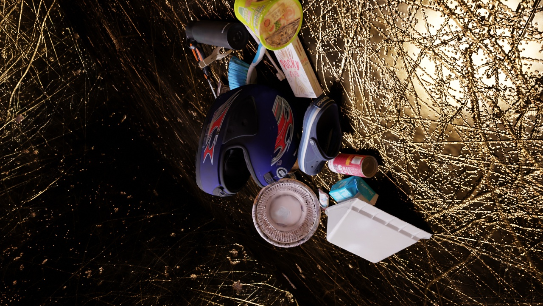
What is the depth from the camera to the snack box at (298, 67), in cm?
91.9
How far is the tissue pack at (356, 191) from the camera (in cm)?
106.6
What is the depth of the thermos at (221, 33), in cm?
107.5
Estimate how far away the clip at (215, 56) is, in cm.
111.9
